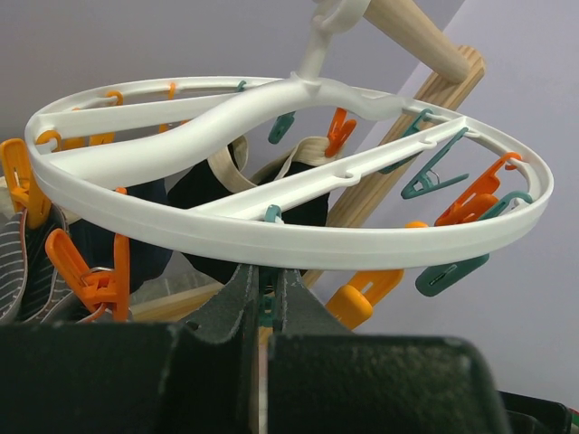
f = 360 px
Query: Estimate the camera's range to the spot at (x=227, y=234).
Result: about 12.3 cm
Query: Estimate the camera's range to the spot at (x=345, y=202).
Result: about 50.5 cm
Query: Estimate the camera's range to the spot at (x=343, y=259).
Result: about 12.9 cm
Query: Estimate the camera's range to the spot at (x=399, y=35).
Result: about 27.3 cm
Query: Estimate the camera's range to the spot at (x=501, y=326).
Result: about 69.4 cm
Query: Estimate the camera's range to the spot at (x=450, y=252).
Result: about 14.3 cm
